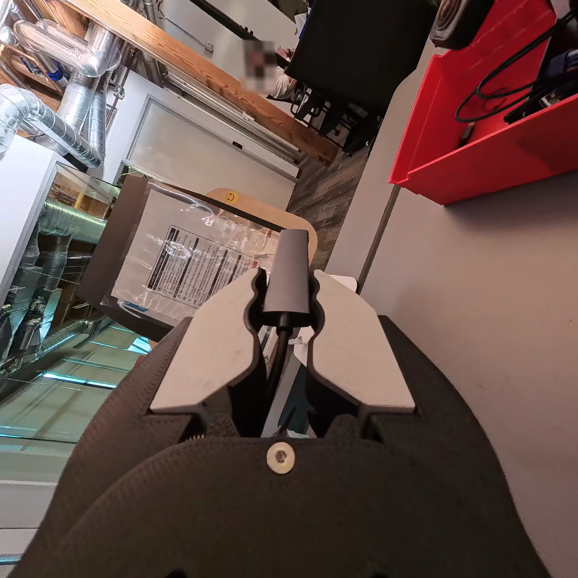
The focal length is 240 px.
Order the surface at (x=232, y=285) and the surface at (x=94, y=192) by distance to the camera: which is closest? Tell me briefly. The surface at (x=232, y=285) sits closer.
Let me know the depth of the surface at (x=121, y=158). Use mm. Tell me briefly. 3296 millimeters.
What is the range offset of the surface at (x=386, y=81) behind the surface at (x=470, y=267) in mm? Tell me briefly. The gap is 474 millimeters.
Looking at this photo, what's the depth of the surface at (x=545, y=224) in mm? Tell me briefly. Estimated at 257 millimeters.
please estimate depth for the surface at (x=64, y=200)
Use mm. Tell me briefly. 3280 millimeters, roughly.
